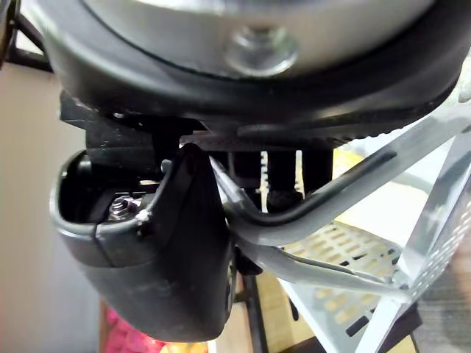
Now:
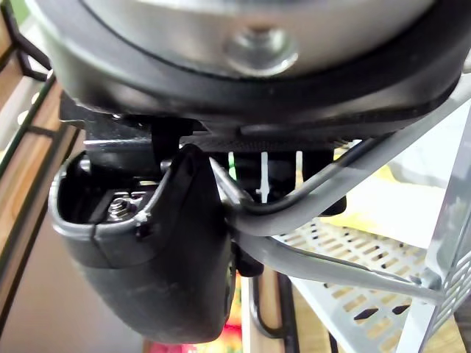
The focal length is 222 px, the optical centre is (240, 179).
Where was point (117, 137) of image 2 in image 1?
moved
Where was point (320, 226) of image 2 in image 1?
hidden
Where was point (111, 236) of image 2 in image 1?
on the gripper
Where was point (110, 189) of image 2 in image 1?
on the gripper
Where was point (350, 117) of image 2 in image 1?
on the gripper
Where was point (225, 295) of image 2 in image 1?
on the gripper
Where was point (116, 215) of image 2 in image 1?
on the gripper
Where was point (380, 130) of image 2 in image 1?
on the gripper
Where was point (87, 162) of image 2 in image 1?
on the gripper
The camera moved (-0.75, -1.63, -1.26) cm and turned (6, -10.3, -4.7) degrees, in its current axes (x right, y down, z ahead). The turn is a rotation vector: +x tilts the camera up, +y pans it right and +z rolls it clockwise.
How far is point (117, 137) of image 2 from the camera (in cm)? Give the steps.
Same point in image 1: it moved, so can't triangulate
Depth ≈ 5.9 cm
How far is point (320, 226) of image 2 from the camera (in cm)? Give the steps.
Same point in image 1: hidden, so can't triangulate
Depth ≈ 30.9 cm
